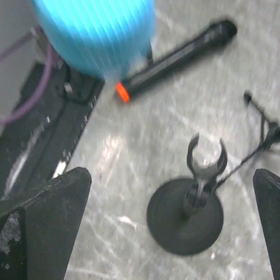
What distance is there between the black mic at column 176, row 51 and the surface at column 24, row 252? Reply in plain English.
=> Straight-line distance, the black mic at column 176, row 51 to the surface at column 24, row 252: 447 mm.
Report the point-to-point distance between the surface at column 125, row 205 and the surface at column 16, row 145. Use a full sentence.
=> distance from the surface at column 125, row 205 to the surface at column 16, row 145 is roughly 197 mm
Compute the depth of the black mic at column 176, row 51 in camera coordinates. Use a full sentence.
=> The camera sees the black mic at column 176, row 51 at a depth of 490 mm.
